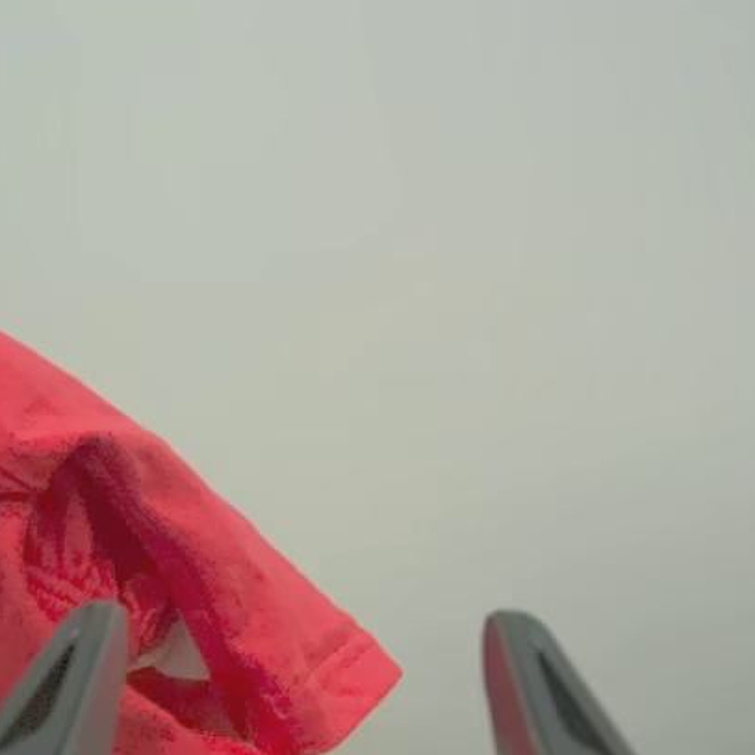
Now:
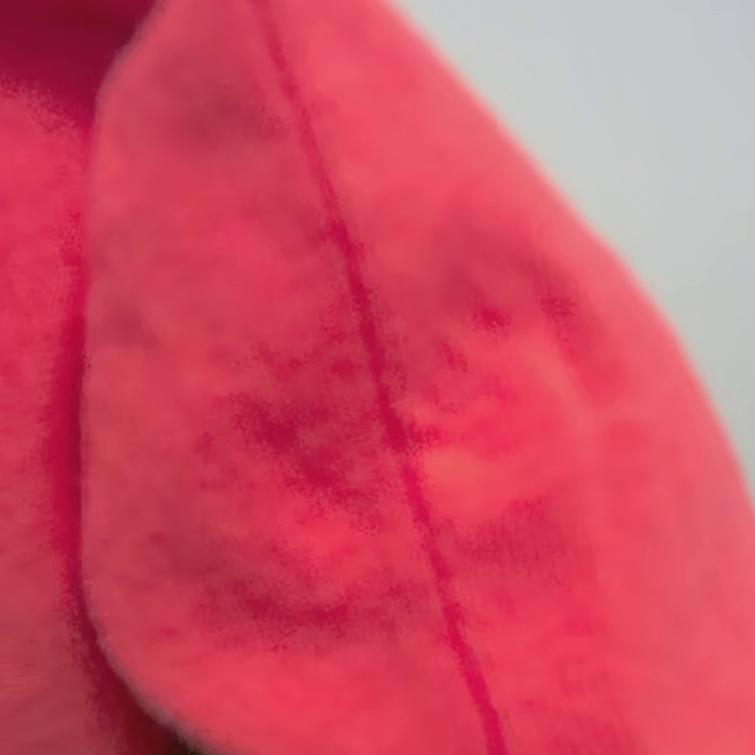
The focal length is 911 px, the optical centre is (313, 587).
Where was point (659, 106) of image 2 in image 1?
[437, 357]
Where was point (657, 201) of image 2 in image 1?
[445, 423]
